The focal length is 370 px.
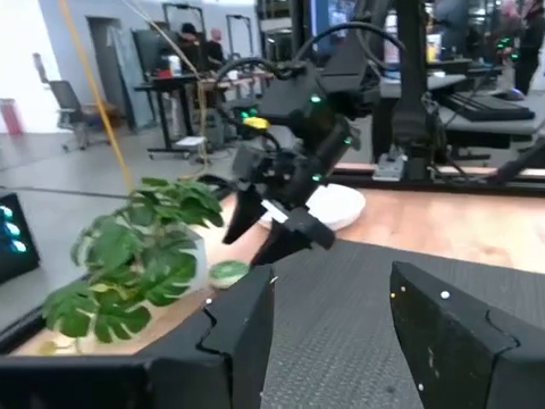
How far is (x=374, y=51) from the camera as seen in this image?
1.512ft

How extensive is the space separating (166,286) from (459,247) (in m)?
0.38

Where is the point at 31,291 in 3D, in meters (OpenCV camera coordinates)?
(-1.332, 0.481, 2.099)

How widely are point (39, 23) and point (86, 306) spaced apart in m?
6.50

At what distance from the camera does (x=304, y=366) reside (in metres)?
0.32

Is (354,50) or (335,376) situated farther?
(354,50)

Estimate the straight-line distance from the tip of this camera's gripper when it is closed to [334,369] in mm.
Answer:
245

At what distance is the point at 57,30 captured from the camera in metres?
5.52

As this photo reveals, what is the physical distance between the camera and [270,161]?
1.343 ft

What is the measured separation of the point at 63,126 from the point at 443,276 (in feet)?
21.41

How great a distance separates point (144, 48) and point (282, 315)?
481.7 centimetres

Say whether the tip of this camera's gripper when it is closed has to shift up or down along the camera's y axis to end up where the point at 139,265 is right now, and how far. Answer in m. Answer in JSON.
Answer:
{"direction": "down", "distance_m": 0.041}

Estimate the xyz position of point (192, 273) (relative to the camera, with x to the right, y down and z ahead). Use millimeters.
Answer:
(-80, 69, 377)

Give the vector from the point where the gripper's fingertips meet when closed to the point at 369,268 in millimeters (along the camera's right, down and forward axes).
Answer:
(107, 61, 353)

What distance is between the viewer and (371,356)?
32.5cm

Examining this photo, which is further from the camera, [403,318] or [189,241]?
[189,241]

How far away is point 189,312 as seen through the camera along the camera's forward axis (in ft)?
1.35

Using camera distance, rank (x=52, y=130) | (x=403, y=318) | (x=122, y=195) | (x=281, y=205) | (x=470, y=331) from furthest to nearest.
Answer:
(x=52, y=130)
(x=122, y=195)
(x=281, y=205)
(x=403, y=318)
(x=470, y=331)

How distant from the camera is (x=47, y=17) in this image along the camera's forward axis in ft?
17.86

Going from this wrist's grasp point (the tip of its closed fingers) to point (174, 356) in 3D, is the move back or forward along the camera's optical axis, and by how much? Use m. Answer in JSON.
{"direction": "back", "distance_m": 0.051}

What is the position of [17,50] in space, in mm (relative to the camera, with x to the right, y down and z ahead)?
(-3621, -2193, 5449)

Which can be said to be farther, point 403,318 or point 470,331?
point 403,318

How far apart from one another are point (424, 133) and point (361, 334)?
1.440 feet

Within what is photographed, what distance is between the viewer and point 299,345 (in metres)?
0.35

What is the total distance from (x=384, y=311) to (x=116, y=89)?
606.3cm

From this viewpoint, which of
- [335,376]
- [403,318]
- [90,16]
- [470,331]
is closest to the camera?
[470,331]

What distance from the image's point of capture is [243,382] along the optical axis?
0.225 ft
